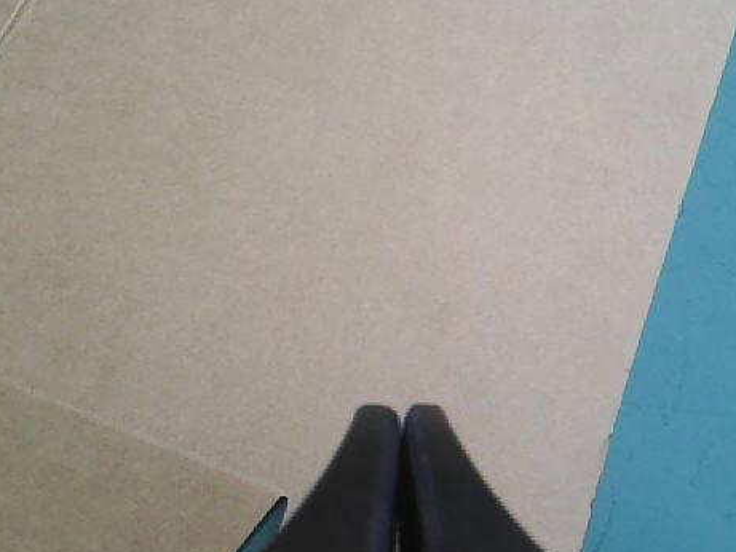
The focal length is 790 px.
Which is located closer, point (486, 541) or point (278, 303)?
point (486, 541)

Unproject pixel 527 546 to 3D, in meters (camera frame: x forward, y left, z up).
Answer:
(0.082, -0.016, -0.028)

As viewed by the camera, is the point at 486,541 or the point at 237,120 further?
the point at 237,120

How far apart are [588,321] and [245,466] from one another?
0.450 feet

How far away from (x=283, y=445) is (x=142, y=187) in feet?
0.376

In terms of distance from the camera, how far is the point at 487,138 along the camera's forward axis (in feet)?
1.044

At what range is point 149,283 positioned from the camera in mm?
300

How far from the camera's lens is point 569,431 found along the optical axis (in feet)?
0.941

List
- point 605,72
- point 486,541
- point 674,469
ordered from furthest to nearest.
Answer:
point 605,72 > point 674,469 > point 486,541

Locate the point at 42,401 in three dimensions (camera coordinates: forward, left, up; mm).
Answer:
(288, 116, -45)

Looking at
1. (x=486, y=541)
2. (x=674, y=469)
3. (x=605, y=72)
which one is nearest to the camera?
(x=486, y=541)

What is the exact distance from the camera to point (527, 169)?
1.032ft

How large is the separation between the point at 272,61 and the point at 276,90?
0.014 metres

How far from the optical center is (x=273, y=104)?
32.1 cm

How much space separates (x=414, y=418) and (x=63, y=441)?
208 millimetres

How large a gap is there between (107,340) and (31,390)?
0.031m

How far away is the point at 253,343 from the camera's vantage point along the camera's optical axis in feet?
0.966

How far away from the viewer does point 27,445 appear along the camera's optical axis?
284 mm

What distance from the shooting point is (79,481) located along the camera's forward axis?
281 mm

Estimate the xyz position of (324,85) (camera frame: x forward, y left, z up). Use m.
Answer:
(0.324, 0.018, 0.079)

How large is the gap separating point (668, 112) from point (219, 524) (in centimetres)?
23.6

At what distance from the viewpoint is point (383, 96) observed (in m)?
0.323

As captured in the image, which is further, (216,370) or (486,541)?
(216,370)
